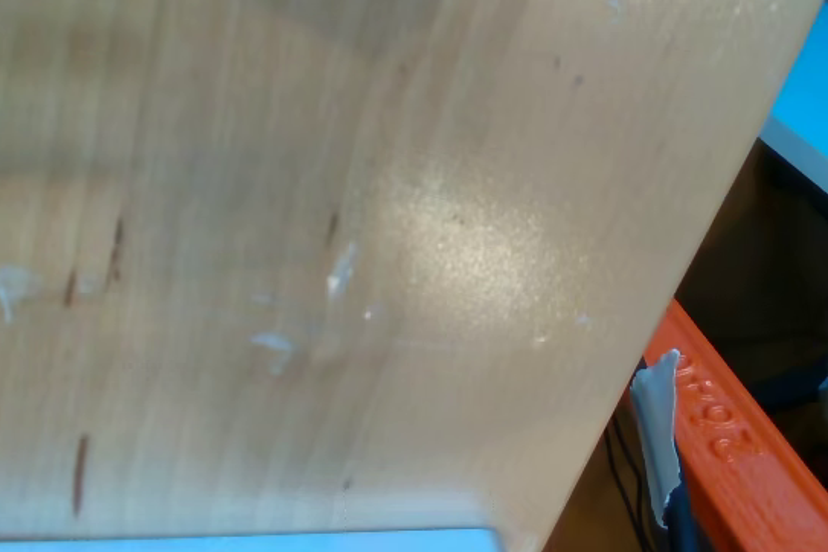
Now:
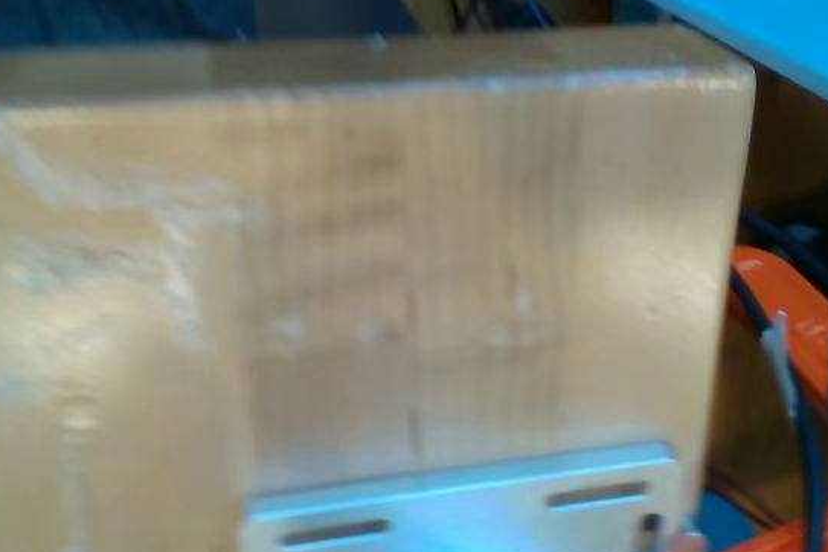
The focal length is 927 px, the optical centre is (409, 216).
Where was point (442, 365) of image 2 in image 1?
[163, 366]
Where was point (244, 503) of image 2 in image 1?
out of view
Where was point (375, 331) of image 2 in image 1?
[38, 284]
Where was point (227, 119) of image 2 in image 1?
out of view
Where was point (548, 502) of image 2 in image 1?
out of view
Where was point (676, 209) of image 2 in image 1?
[630, 179]
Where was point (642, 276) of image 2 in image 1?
[542, 279]
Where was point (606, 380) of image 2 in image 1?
[435, 430]
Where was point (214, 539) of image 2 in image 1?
out of view
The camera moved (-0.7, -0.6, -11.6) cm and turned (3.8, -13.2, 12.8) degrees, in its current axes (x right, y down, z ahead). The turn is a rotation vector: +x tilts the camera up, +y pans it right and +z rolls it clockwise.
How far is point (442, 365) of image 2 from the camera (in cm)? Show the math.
In image 1: (163, 366)
Lens distortion: small
With the camera's turn undone = (163, 366) rotated by (-3.8, 13.2, -12.8) degrees = (424, 451)
Shift in y = 451 - 365 = 86 px
Pixels from centre = 451 - 216 = 235 px
Depth = (focal length * move down - pixels from centre * move ahead) / shift = (927 * (-0.6) - 235 * (-11.6)) / 86 = (-556.2 - (-2726)) / 86 = 2169.8 / 86 = 25.2 cm
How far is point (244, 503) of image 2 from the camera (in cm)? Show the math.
In image 1: out of view, so can't triangulate
Estimated depth ~ 26.5 cm
